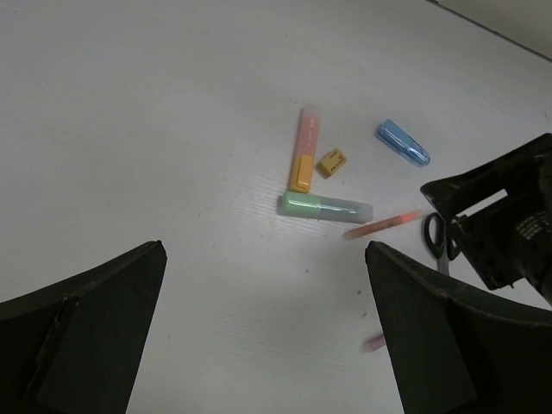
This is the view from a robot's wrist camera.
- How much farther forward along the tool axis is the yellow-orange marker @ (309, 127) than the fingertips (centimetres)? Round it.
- 26 cm
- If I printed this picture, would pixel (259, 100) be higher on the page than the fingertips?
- yes
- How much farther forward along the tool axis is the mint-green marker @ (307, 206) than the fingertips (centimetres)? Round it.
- 17 cm
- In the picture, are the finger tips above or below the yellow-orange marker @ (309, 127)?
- below
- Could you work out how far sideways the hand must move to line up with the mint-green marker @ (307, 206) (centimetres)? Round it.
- 4 cm to the right
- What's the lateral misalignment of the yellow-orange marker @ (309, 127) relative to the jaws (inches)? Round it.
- 2 in to the right
